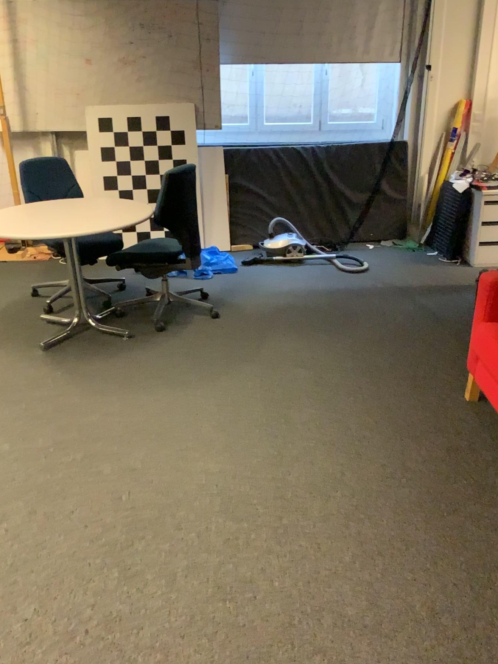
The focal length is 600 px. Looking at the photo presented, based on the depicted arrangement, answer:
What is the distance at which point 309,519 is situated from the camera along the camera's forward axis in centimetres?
216

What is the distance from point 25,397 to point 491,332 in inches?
86.9

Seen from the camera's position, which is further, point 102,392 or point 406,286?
point 406,286

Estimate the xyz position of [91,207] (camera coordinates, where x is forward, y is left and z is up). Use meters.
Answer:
(3.75, 0.98, 0.77)

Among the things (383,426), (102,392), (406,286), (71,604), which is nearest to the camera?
(71,604)

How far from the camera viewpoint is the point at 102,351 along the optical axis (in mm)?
3500

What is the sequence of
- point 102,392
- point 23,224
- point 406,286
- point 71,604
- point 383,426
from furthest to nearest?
point 406,286, point 23,224, point 102,392, point 383,426, point 71,604

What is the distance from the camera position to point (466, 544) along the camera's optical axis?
2.02 m

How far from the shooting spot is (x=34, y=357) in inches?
136

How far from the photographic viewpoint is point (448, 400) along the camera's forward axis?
9.56 feet

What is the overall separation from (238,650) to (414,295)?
3098 mm

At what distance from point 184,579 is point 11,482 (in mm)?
884

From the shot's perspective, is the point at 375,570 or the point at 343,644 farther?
the point at 375,570

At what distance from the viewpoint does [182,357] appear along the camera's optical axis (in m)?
3.41

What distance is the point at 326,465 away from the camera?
8.05ft

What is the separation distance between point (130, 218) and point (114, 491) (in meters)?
1.76

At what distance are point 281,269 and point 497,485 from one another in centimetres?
285

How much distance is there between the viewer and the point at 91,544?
206 centimetres

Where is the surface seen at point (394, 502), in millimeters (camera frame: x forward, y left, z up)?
(2231, -539, -629)

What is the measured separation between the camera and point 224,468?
8.05 feet

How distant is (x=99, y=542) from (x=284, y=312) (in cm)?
225

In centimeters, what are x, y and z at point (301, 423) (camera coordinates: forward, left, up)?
(276, -24, -42)

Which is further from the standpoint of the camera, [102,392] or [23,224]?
[23,224]
